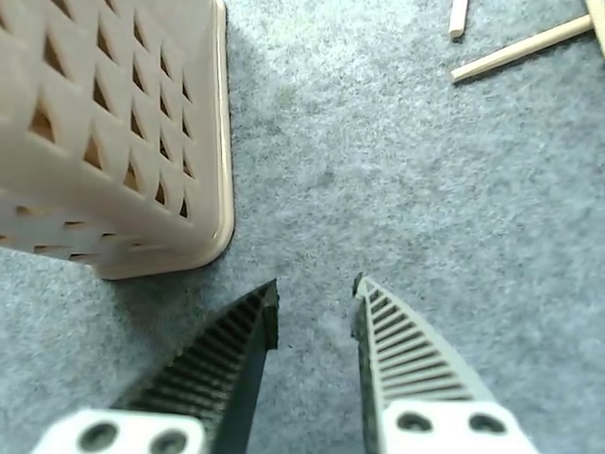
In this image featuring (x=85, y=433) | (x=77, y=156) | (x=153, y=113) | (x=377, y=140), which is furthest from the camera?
(x=377, y=140)

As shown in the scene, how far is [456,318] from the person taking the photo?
0.150m

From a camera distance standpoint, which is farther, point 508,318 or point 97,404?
point 97,404

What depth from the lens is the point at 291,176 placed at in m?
0.179

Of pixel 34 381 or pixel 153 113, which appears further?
pixel 34 381

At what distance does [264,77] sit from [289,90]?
1.5 centimetres

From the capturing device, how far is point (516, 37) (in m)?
0.171

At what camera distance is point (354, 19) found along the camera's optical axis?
19.1 cm

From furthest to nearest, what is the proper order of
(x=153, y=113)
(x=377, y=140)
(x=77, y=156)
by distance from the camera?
(x=377, y=140)
(x=153, y=113)
(x=77, y=156)

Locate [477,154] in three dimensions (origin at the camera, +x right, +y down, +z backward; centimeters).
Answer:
(6.7, -2.7, -16.2)

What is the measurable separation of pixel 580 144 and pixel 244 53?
0.146 metres

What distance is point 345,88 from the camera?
0.183 metres

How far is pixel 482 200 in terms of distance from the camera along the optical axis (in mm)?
158

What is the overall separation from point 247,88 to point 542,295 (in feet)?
0.481

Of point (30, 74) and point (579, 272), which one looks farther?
point (579, 272)

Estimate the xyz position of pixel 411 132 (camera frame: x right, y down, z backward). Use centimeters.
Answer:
(4.4, -3.7, -17.1)

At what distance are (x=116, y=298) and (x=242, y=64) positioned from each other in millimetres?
120

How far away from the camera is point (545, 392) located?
5.44 inches

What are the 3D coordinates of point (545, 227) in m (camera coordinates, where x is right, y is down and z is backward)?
(0.085, 0.000, -0.150)

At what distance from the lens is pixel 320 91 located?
186 millimetres

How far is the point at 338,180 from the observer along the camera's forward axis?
6.84 inches

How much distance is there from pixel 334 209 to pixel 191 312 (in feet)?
0.237

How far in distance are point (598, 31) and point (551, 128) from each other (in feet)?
0.142
